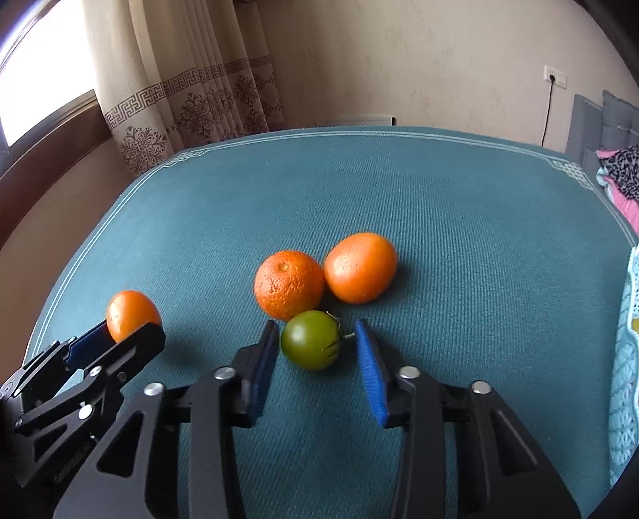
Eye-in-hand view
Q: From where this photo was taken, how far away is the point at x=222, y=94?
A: Roughly 648 millimeters
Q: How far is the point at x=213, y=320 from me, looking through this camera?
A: Roughly 146 millimeters
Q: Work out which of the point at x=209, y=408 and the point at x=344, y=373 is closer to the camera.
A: The point at x=209, y=408
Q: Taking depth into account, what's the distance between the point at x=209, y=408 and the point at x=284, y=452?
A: Roughly 61 millimeters
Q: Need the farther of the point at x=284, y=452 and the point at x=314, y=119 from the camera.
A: The point at x=314, y=119
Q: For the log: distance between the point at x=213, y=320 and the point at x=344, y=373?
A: Roughly 88 millimeters
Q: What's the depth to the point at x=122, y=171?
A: Roughly 453 millimeters
